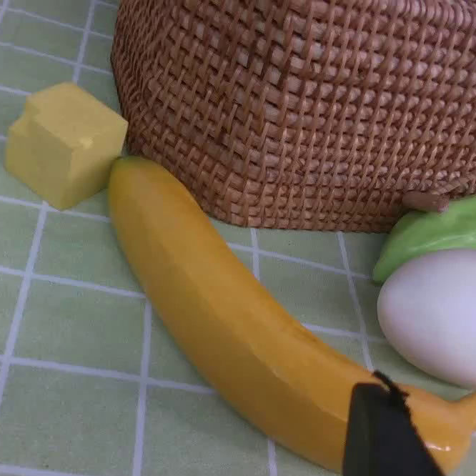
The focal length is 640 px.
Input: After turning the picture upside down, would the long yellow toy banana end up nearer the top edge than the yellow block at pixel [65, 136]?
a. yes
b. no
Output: a
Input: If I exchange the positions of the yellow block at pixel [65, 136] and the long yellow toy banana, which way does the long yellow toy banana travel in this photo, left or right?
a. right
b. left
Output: b
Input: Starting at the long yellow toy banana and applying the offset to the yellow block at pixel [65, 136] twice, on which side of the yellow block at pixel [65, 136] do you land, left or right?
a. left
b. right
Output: a
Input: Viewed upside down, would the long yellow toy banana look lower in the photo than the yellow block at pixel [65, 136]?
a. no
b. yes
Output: a
